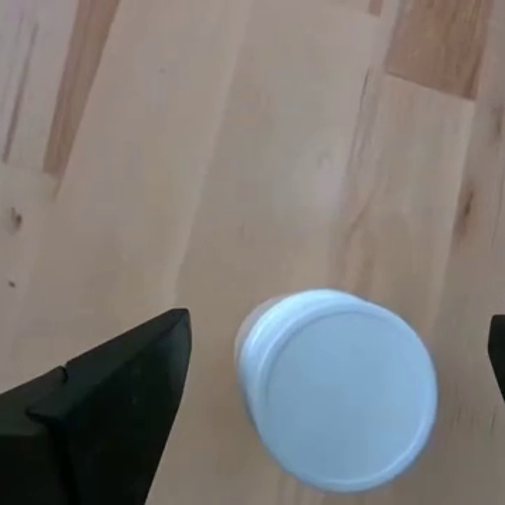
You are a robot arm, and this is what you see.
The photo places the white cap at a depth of 8 cm.
